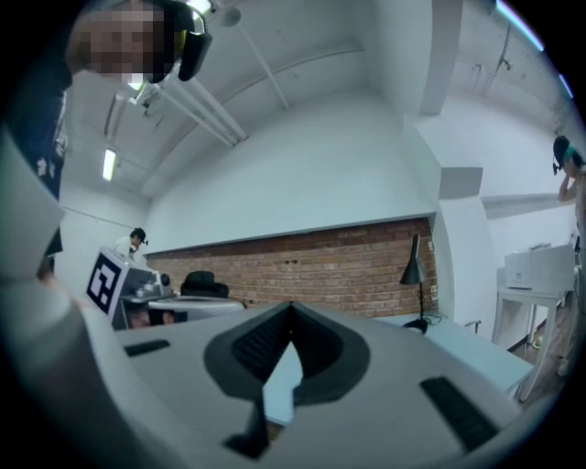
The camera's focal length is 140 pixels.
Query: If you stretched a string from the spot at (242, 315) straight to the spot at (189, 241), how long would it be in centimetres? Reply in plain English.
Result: That's roughly 187.8 cm.
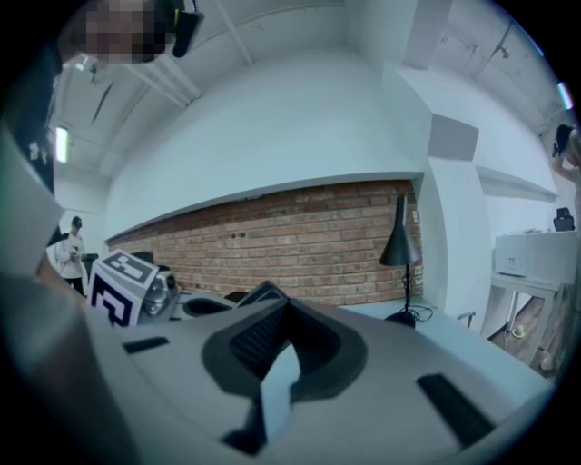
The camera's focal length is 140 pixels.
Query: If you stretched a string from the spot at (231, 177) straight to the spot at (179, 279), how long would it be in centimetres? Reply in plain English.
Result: That's roughly 94.1 cm.
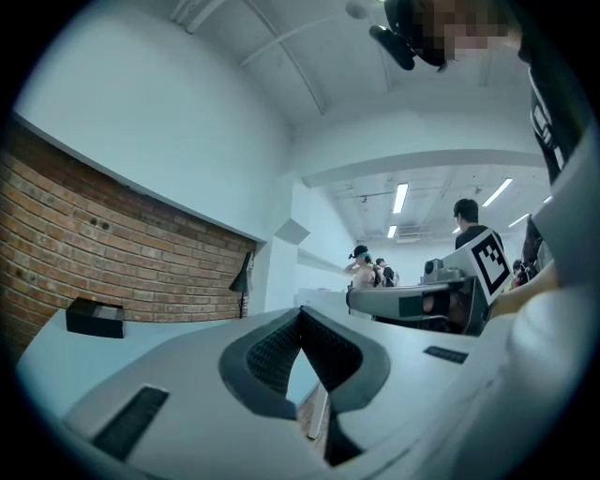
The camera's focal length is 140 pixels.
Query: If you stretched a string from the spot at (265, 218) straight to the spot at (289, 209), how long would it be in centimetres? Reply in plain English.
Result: That's roughly 21.2 cm.
